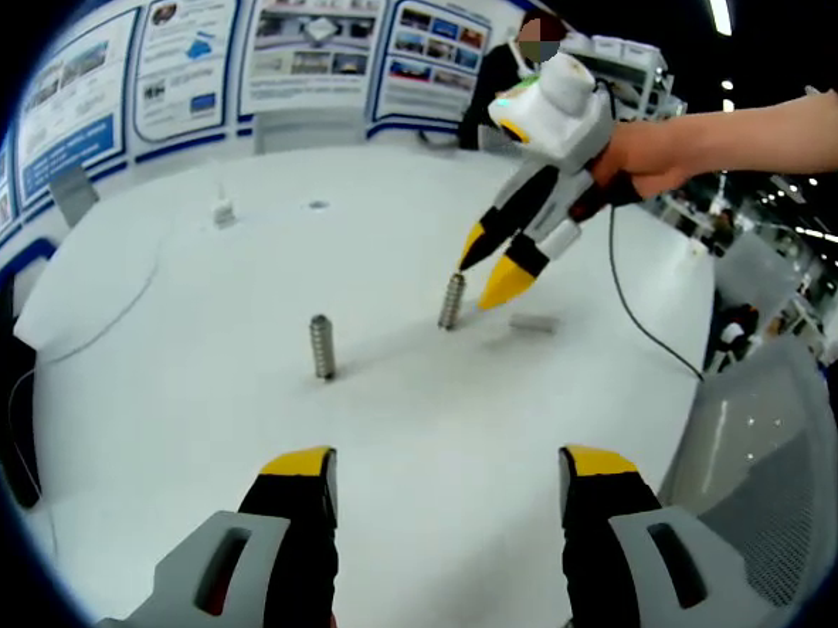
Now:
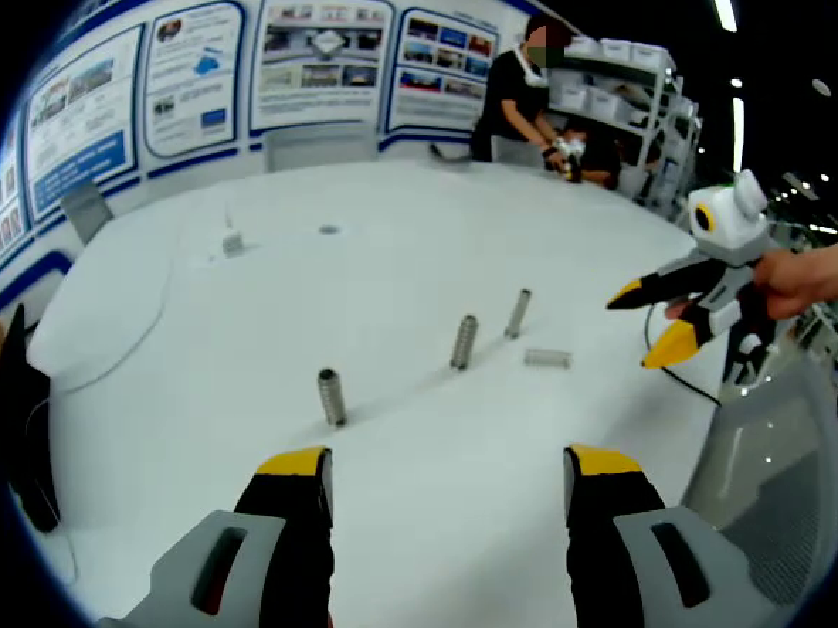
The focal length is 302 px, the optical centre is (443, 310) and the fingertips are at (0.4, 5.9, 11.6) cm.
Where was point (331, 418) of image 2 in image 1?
[320, 371]
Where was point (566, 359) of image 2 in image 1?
[551, 325]
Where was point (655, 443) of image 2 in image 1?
[640, 413]
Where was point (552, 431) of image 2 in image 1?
[540, 402]
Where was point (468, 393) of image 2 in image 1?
[456, 354]
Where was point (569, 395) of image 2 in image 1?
[555, 363]
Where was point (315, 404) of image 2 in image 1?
[305, 356]
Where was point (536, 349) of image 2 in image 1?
[522, 313]
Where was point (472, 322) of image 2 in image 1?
[460, 280]
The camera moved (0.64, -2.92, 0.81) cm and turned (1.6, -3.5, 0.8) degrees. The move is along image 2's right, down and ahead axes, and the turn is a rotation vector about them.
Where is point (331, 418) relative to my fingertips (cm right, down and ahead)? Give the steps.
Match in image 1: (320, 371)
Lens distortion: too large to triangulate
Estimated depth ≈ 20.5 cm
Right of the camera ≈ -8.4 cm
Down from the camera ≈ 8.1 cm
From the fingertips = (right, down, depth) − fingertips = (-8.4, 8.1, 20.5) − (0.4, 5.9, 11.6) = (-8.8, 2.2, 8.9) cm
Is that point where the fingertips would close? no
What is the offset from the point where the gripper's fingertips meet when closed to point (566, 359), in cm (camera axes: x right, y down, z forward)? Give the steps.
Match in image 1: (551, 325)
Lens distortion: too large to triangulate
Estimated depth ≈ 29.8 cm
Right of the camera ≈ 13.0 cm
Down from the camera ≈ 5.2 cm
From the fingertips = (right, down, depth) − fingertips = (13.0, 5.2, 29.8) − (0.4, 5.9, 11.6) = (12.6, -0.7, 18.2) cm
Is that point where the fingertips would close? no
